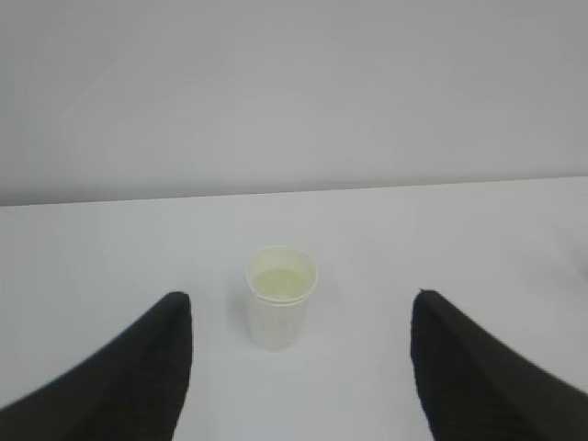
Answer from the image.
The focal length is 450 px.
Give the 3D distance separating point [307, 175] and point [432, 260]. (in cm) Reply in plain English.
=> Straight line: 22.7 cm.
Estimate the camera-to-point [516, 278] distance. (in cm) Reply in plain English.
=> Looks like 56.3 cm.
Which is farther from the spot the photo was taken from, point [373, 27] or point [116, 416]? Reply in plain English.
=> That would be point [373, 27].
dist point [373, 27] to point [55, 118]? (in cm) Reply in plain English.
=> That's roughly 41.5 cm.
